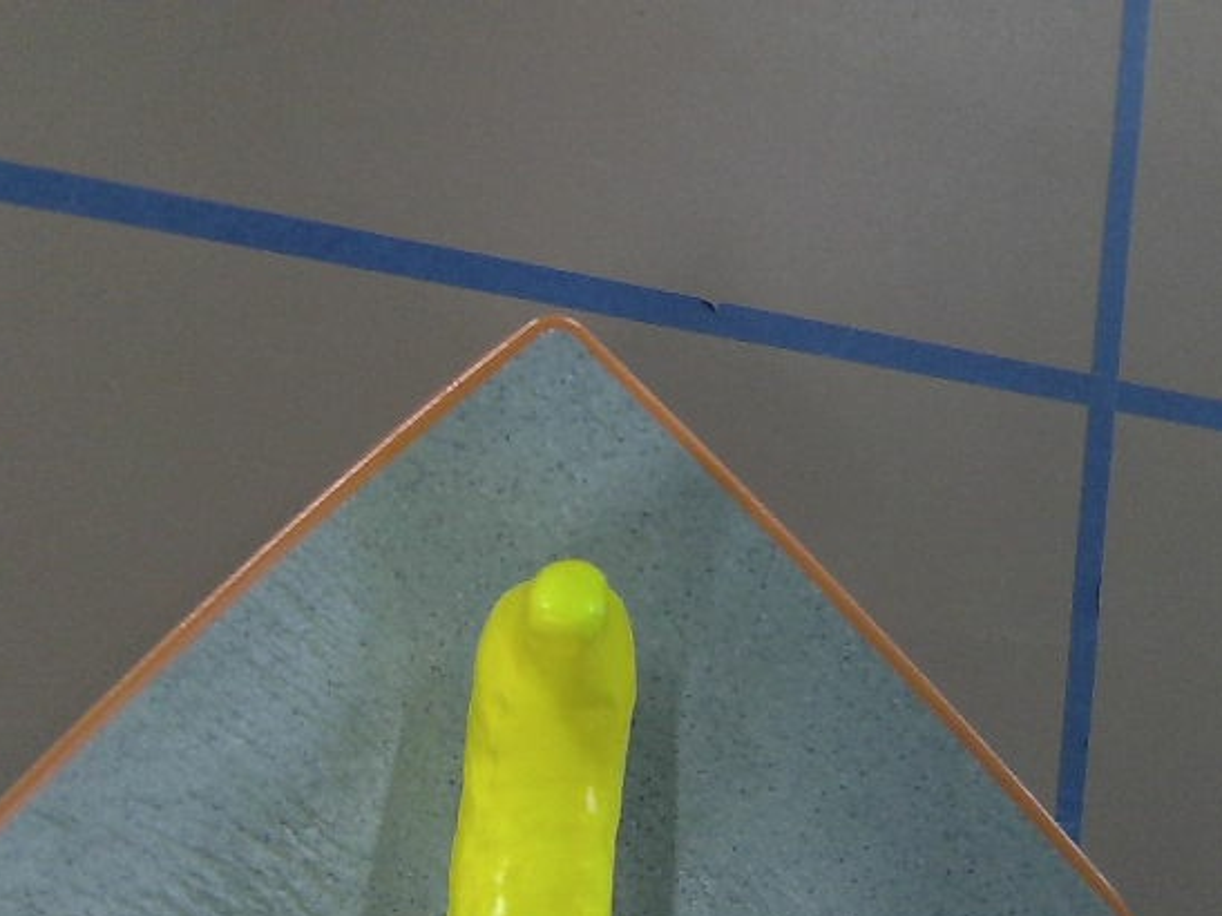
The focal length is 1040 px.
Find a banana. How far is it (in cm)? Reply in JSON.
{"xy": [550, 704], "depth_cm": 20.5}
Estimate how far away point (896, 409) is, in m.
0.313
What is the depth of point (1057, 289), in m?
0.329
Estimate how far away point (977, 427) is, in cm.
32.0
